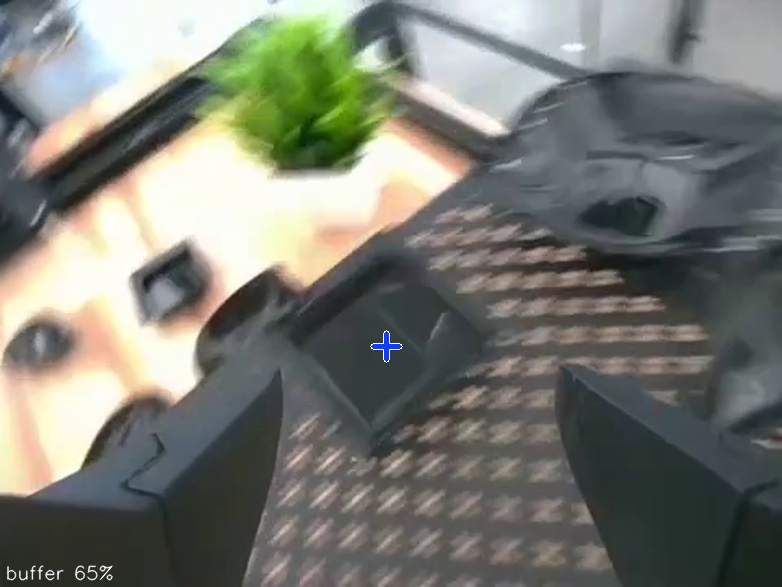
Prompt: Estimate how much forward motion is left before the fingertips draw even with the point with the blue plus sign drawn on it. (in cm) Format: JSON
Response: {"value_cm": 7.3}

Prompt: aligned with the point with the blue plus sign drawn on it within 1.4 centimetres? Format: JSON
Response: {"value": false}

